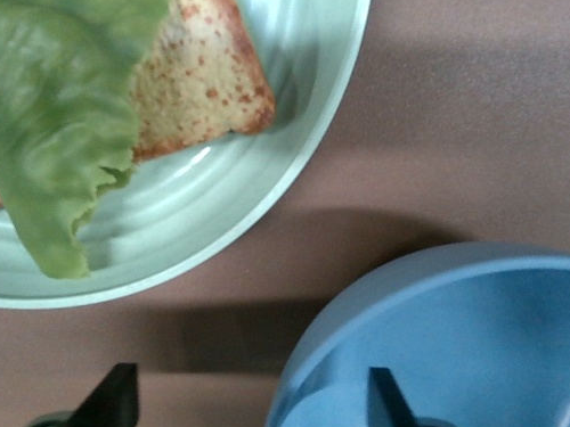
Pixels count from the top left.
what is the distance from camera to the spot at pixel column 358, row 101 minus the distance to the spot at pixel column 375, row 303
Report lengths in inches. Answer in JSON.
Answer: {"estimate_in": 1.6}
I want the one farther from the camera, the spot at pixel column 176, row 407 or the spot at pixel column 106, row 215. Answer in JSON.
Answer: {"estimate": "spot at pixel column 176, row 407"}
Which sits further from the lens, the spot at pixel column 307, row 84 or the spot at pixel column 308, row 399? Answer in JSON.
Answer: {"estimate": "spot at pixel column 308, row 399"}
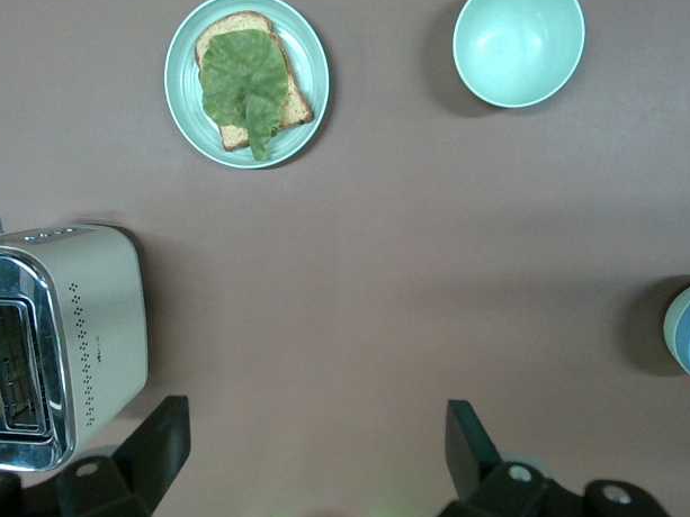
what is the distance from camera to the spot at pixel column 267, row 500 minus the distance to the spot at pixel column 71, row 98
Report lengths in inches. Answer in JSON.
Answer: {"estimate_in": 4.1}
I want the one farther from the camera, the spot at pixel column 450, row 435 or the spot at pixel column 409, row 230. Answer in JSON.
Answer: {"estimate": "spot at pixel column 409, row 230"}
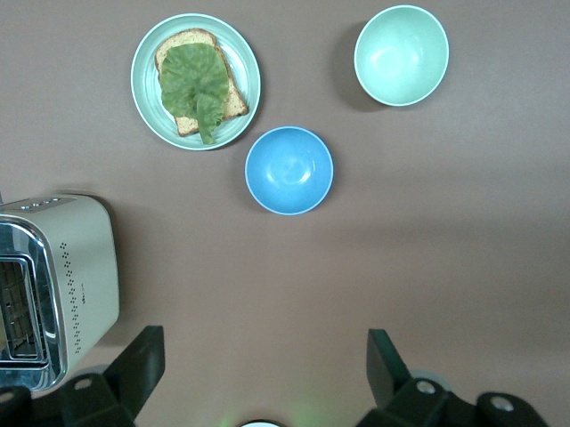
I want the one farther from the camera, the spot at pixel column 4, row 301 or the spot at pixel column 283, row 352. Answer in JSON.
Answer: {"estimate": "spot at pixel column 283, row 352"}
